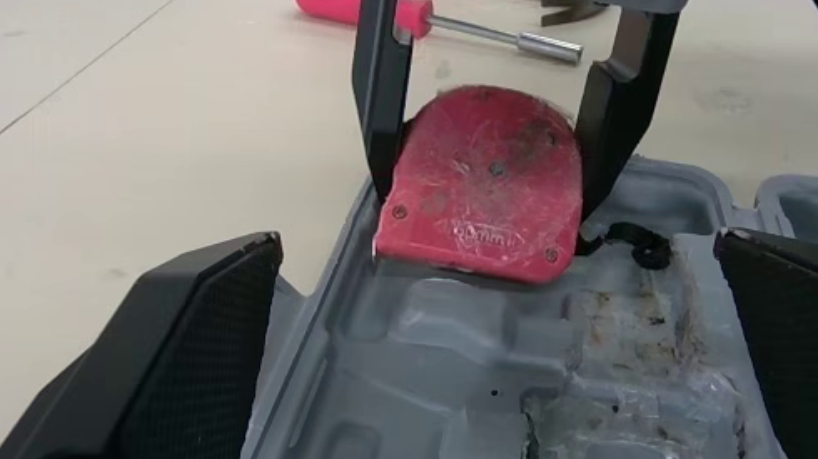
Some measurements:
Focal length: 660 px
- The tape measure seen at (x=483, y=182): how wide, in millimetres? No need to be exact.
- Something like 55 mm.
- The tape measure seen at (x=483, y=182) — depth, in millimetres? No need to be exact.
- I'd say 191 mm.
